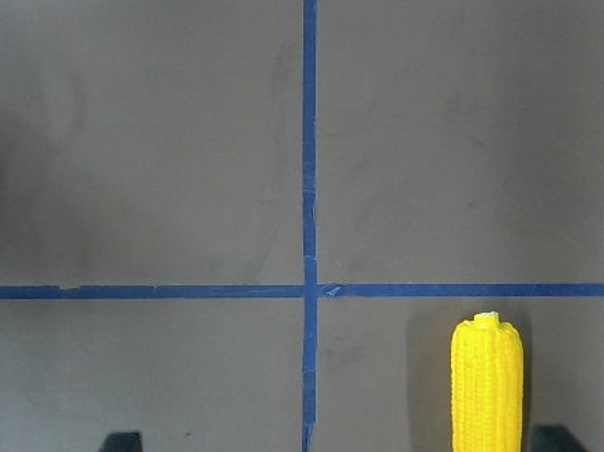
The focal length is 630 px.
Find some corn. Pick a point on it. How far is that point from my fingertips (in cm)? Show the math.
Where the fingertips would meet: pixel (332, 443), depth: about 16.0 cm
Corn: pixel (484, 348), depth: about 44.6 cm
Ahead = object depth - fingertip depth = 44.6 - 16.0 = 28.6 cm
Right of the fingertips: about 12.8 cm
Down from the fingertips: about 3.6 cm
Straight-line distance = sqrt(ahead^2 + right^2 + down^2) = sqrt(28.6^2 + 12.8^2 + 3.6^2) = 31.5 cm
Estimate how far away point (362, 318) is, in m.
0.486
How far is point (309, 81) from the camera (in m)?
0.483
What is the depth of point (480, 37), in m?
0.486
